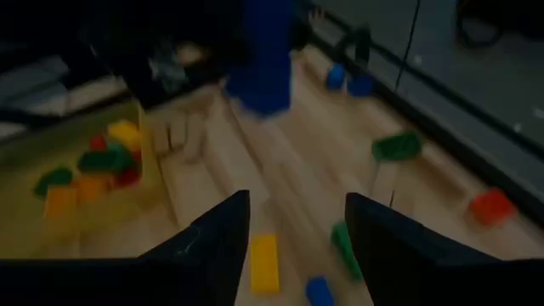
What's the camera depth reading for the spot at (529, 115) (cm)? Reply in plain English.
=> From where the picture was taken, the spot at (529, 115) is about 143.5 cm away.
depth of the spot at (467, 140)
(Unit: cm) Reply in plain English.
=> From the viewpoint of this photo, the spot at (467, 140) is 39.3 cm away.
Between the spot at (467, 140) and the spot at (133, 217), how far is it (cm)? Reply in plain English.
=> The straight-line distance between the spot at (133, 217) and the spot at (467, 140) is 49.9 cm.
